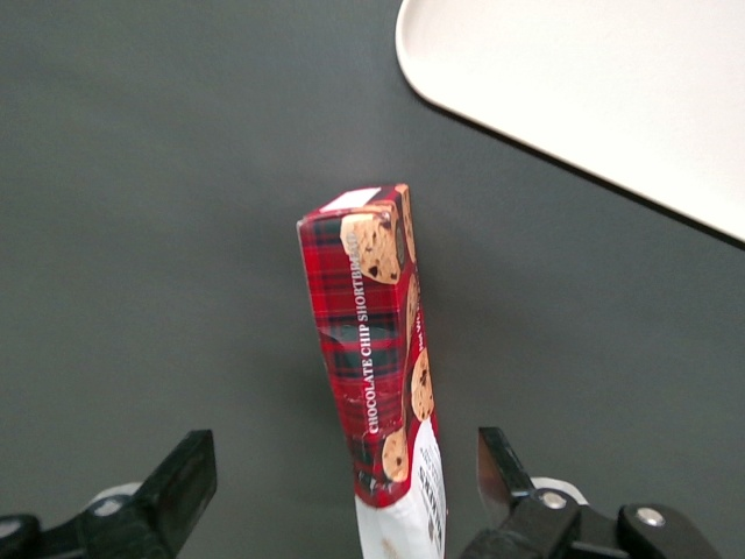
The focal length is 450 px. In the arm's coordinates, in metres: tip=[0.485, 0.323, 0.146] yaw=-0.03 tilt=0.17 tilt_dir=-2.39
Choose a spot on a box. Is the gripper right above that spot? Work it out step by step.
Box: pixel (376, 373)
Going straight down, the gripper lands at: (346, 417)
Gap right in the picture ≈ 0.012 m
Gap up in the picture ≈ 0.019 m
Picture right, in the arm's axes = (cos(yaw), sin(yaw)) = (cos(-0.03), sin(-0.03)) = (1.000, -0.030)
Picture up, in the arm's axes = (-sin(yaw), cos(yaw)) = (0.030, 1.000)
Move = gap right × picture right + gap up × picture up = 0.012 × (1.000, -0.030) + 0.019 × (0.030, 1.000) = (0.013, 0.019) m
Target = tip + move = (0.485, 0.323) + (0.013, 0.019) = (0.498, 0.342) m
Distance to move = √(0.013² + 0.019²) = 0.023 m
Lined up (within 0.02 m)? 0.023 ≥ 0.02, so no
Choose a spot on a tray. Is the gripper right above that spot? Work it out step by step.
Tray: pixel (605, 93)
Going straight down, the gripper lands at: (346, 417)
Gap right in the picture ≈ 0.110 m
Gap up in the picture ≈ 0.122 m
Picture right, in the arm's axes = (cos(yaw), sin(yaw)) = (cos(-0.03), sin(-0.03)) = (1.000, -0.030)
Picture up, in the arm's axes = (-sin(yaw), cos(yaw)) = (0.030, 1.000)
Move = gap right × picture right + gap up × picture up = 0.110 × (1.000, -0.030) + 0.122 × (0.030, 1.000) = (0.114, 0.119) m
Target = tip + move = (0.485, 0.323) + (0.114, 0.119) = (0.599, 0.442) m
Distance to move = √(0.114² + 0.119²) = 0.165 m
Lined up (within 0.02 m)? 0.165 ≥ 0.02, so no
